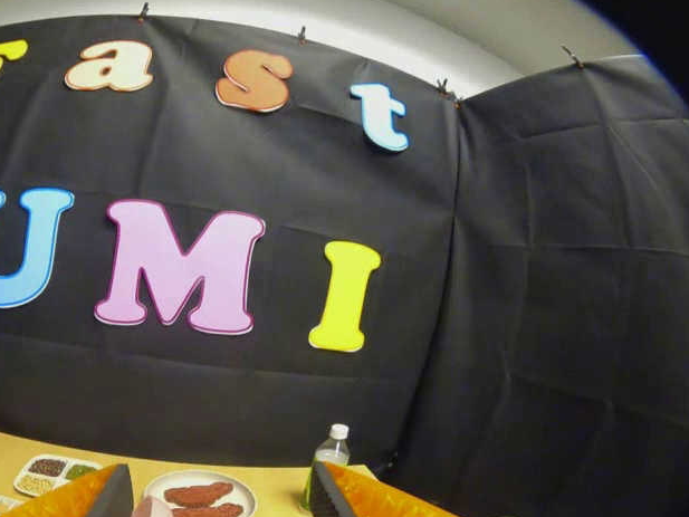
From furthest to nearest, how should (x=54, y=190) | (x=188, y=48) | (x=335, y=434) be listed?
(x=188, y=48) > (x=54, y=190) > (x=335, y=434)

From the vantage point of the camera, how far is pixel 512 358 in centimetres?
87.0

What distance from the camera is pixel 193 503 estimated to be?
44.3 centimetres

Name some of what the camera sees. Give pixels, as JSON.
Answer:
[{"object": "clear bottle", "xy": [333, 453]}]

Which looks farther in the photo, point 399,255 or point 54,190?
point 399,255

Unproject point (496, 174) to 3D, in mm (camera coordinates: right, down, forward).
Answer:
(488, -308, 1047)

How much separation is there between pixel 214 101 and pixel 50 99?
1.337ft

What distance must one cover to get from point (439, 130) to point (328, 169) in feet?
1.63

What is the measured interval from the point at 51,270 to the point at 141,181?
11.60 inches

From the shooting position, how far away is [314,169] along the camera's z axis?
0.89m

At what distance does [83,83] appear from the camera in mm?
635

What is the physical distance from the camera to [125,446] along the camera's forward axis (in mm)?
601

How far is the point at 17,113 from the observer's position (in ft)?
1.79

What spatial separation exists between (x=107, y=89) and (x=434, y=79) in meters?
1.10

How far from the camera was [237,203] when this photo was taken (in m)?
0.79

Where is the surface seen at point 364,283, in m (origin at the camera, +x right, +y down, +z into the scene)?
(0.051, 0.069, 0.927)

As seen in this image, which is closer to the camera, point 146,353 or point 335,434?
point 335,434

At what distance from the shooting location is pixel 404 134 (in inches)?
41.63
